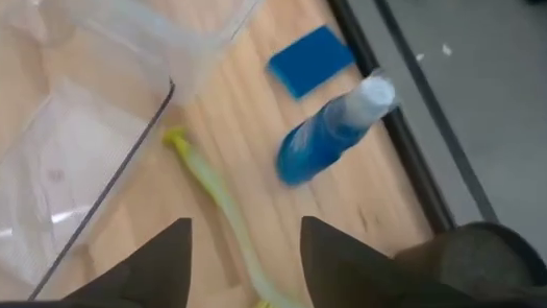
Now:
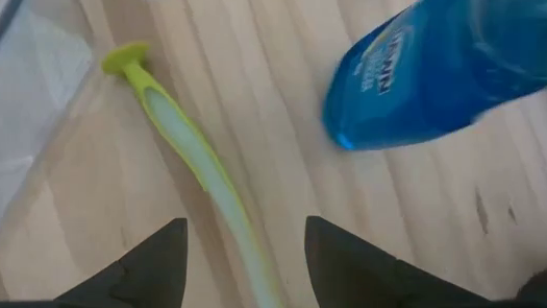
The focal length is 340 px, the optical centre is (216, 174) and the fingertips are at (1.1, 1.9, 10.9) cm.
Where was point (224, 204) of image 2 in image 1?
[229, 215]
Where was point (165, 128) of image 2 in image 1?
[194, 172]
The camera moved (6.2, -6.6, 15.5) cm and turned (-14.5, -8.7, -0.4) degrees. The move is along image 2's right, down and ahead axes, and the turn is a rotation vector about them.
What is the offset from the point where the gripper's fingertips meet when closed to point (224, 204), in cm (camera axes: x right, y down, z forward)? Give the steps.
In image 1: (229, 215)
Lens distortion: small
With the camera's turn undone = (229, 215) rotated by (14.5, 8.7, 0.4) degrees = (282, 129)
Disparity in y = 129 - 204 = -75 px
Pixels from centre = 129 - 174 = -45 px
Depth = (focal length * move down - pixels from centre * move ahead) / disparity = (340 * (-6.6) - (-45) * 15.5) / (-75) = (-2244 - (-697.5)) / (-75) = -1546.5 / (-75) = 20.6 cm
Right of the camera = (x - centre x) * depth / focal length = (224 - 216) * 20.6 / 340 = 0.5 cm
Down from the camera = (y - centre y) * depth / focal length = (204 - 174) * 20.6 / 340 = 1.8 cm
Offset = (right, down, depth) - fingertips = (0.5, 1.8, 20.6) - (1.1, 1.9, 10.9) = (-0.6, -0.1, 9.7) cm
If I closed now, would that point be between the fingertips? no
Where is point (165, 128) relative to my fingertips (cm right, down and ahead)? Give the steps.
In image 1: (194, 172)
Lens distortion: small
With the camera's turn undone = (194, 172) rotated by (14.5, 8.7, 0.4) degrees = (246, 84)
Disparity in x = 246 - 165 = 81 px
Pixels from centre = 246 - 216 = 30 px
Depth = (focal length * move right - pixels from centre * move ahead) / disparity = (340 * 6.2 - 30 * 15.5) / 81 = (2108 - 465) / 81 = 1643 / 81 = 20.3 cm
Right of the camera = (x - centre x) * depth / focal length = (165 - 216) * 20.3 / 340 = -3.0 cm
Down from the camera = (y - centre y) * depth / focal length = (128 - 174) * 20.3 / 340 = -2.7 cm
Offset = (right, down, depth) - fingertips = (-3.0, -2.7, 20.3) - (1.1, 1.9, 10.9) = (-4.1, -4.6, 9.4) cm
If I closed now, would that point be between the fingertips? no
